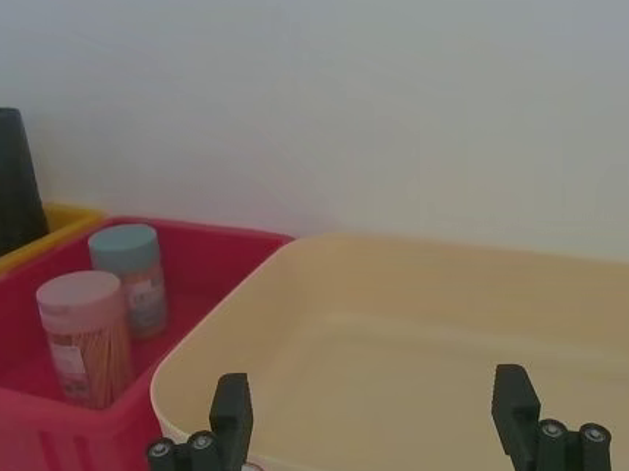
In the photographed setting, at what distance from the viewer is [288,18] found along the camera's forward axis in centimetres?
41.7

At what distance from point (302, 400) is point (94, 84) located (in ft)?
1.028

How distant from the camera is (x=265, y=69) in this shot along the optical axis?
1.439 feet

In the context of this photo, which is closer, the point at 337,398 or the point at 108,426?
the point at 108,426

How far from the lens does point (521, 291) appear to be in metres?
0.417

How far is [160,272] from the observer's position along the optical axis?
0.449 m

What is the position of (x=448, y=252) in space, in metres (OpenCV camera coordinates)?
(0.100, 0.013, 0.427)

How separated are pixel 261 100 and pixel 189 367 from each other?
0.226m

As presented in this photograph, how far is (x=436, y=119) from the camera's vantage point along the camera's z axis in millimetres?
405

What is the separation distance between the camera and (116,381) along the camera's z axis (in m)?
0.373

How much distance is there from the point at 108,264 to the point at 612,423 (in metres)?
0.358

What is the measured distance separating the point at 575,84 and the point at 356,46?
0.148 meters

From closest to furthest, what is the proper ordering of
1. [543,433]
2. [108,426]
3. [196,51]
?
[543,433] → [108,426] → [196,51]

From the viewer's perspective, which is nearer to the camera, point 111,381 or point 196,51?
point 111,381

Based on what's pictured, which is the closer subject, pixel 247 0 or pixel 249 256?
pixel 247 0

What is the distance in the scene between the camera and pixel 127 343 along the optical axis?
0.380m

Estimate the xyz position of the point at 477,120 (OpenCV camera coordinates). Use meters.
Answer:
(0.112, -0.079, 0.396)

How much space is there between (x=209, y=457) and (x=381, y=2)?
1.091 feet

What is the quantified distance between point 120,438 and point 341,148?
259 millimetres

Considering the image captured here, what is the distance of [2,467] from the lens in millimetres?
316

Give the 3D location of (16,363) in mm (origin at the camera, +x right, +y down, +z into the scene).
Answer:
(-215, 93, 420)

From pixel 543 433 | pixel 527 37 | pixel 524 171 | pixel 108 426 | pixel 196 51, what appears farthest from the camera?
pixel 196 51

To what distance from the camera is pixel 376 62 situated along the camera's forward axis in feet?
1.330
